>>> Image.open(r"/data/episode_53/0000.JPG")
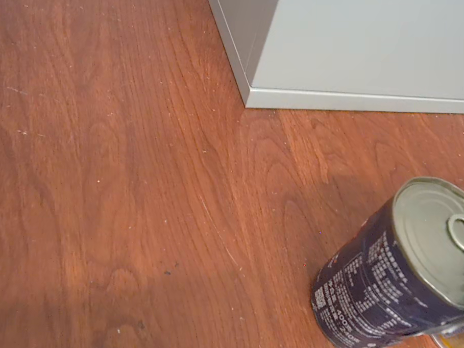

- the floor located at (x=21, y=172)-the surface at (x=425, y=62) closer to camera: the floor located at (x=21, y=172)
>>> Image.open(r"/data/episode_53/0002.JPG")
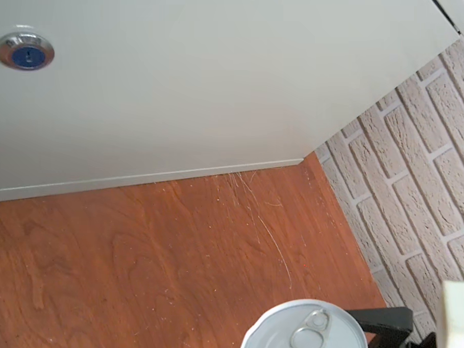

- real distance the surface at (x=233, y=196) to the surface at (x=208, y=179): 4.4 centimetres
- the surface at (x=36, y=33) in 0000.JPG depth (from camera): 32.8 centimetres
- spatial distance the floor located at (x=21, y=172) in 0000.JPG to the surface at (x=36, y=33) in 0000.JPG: 12.9 centimetres
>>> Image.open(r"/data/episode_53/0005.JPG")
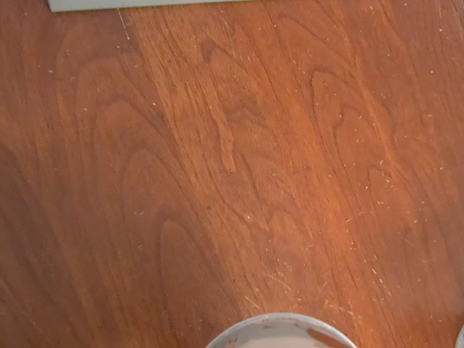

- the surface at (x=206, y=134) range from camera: 20.7 centimetres
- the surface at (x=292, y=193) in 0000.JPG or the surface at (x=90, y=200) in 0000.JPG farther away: the surface at (x=292, y=193) in 0000.JPG
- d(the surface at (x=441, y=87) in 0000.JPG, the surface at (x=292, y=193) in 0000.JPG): 24.5 centimetres
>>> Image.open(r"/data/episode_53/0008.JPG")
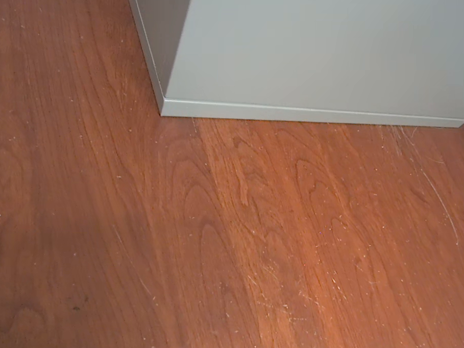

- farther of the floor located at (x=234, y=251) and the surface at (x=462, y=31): the surface at (x=462, y=31)
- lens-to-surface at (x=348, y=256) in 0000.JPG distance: 20.0 centimetres
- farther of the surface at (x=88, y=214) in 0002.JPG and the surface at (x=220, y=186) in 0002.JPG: the surface at (x=220, y=186) in 0002.JPG
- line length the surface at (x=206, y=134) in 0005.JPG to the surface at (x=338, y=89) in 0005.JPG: 10.5 centimetres
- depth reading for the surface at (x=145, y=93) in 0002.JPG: 29.2 centimetres
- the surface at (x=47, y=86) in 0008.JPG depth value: 32.8 centimetres
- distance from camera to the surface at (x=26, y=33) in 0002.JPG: 21.0 centimetres
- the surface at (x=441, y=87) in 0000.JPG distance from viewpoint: 38.8 centimetres
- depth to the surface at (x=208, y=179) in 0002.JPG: 50.8 centimetres
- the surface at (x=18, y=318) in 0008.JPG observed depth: 23.4 centimetres
